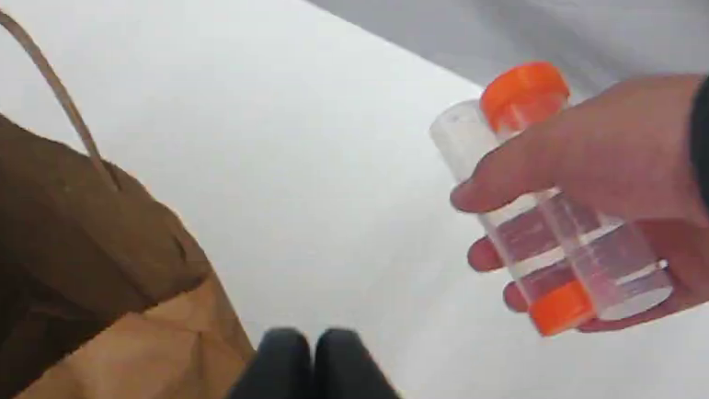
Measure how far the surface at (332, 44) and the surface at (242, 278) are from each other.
That's roughly 20.3 cm.
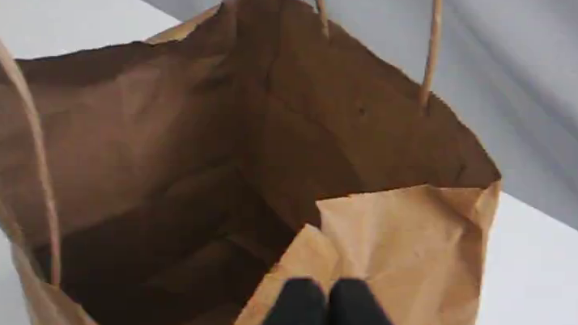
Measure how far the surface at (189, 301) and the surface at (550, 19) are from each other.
That's roughly 79.6 cm.
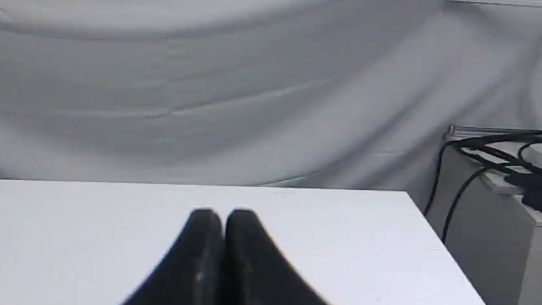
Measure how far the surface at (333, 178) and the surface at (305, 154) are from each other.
That's roughly 9.3 cm.
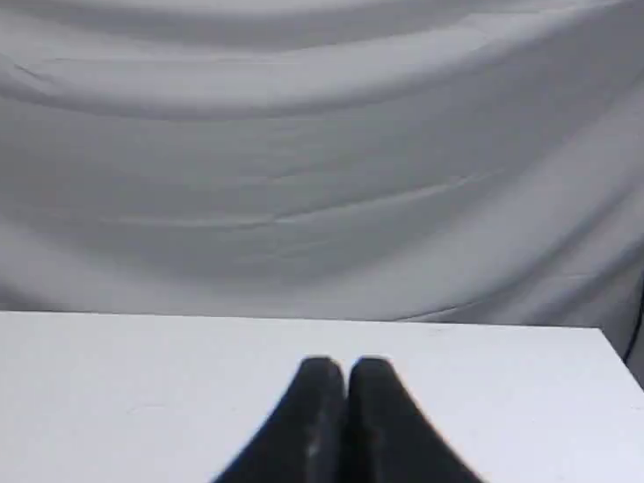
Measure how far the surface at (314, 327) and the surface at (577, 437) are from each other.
That's roughly 23.6 cm.
